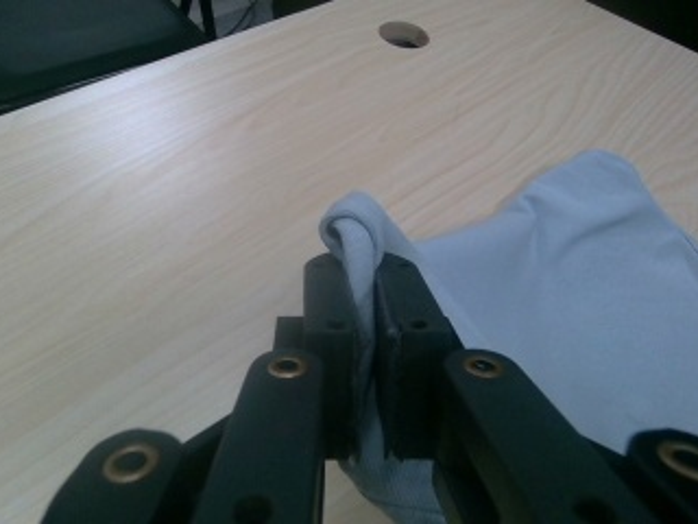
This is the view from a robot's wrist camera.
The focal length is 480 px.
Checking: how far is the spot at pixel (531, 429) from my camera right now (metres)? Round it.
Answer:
0.06 m
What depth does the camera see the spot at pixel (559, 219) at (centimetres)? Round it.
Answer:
33 cm
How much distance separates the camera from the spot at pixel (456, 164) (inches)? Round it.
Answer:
14 in
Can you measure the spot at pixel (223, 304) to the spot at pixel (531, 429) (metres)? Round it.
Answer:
0.21 m
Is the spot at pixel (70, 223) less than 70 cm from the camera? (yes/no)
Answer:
Yes
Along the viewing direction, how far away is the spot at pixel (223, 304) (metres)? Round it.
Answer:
0.25 m
